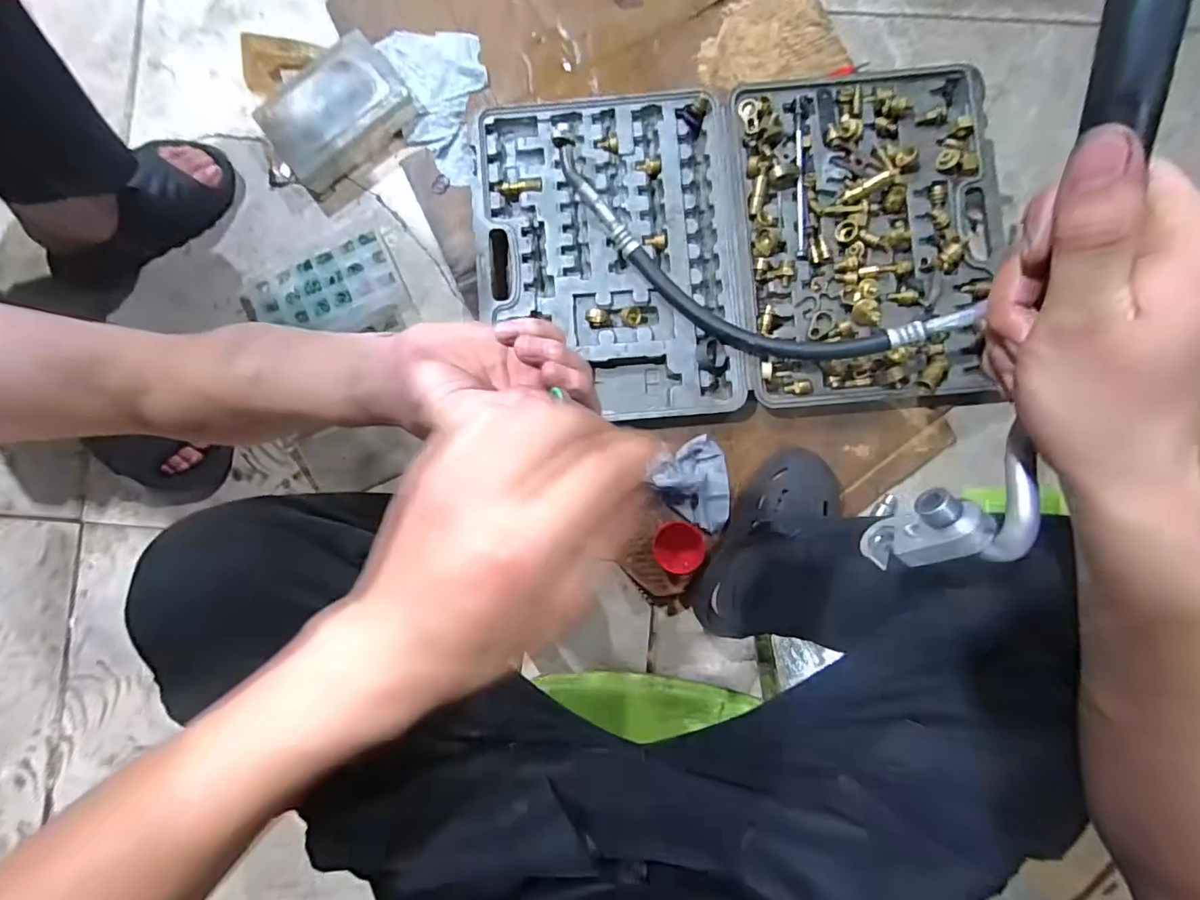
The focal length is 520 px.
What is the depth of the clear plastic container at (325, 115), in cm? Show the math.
Edge pixels: (278, 161), (395, 70)
Physical span ≈ 21.2 cm
Apparent span = √((395 - 278)² + (161 - 70)²) = 148 px
Depth = focal length · physical span / apparent span = 520 · 21.2 / 148 = 74.5 cm
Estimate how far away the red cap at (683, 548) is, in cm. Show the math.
Edge pixels: (652, 548), (708, 548)
Physical span ≈ 7.5 cm
Apparent span = 708 - 652 = 56 px
Depth = focal length · physical span / apparent span = 520 · 7.5 / 56 = 69.6 cm
